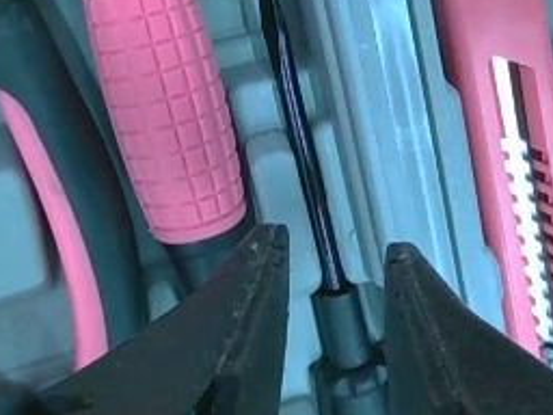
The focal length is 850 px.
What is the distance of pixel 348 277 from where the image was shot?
0.179 meters

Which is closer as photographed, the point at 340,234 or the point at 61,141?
the point at 61,141

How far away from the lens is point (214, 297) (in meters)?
0.111

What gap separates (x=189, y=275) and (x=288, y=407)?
3.9 cm

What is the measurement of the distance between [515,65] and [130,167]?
82 millimetres

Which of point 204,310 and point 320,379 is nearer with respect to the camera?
point 204,310

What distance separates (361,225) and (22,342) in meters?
0.072

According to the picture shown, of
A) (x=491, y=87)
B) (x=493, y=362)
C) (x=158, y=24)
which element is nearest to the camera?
(x=493, y=362)

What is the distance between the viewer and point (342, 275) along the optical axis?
0.179 m

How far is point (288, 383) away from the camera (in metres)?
0.187

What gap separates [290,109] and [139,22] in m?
0.036

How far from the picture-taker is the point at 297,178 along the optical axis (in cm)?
17.0

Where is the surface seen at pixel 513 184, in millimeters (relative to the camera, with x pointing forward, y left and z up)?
(181, -52, 5)

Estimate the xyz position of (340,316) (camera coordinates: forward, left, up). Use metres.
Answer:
(0.180, -0.014, -0.023)

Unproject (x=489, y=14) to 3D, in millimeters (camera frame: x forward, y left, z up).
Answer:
(171, -44, 40)

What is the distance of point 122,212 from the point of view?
166mm

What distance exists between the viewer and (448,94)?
0.561 feet

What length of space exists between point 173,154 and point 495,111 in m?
0.069

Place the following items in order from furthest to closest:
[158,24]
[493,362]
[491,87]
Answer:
[491,87], [158,24], [493,362]

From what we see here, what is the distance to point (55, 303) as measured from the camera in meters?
0.173

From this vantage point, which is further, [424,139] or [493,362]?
[424,139]

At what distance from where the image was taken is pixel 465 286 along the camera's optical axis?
181 mm
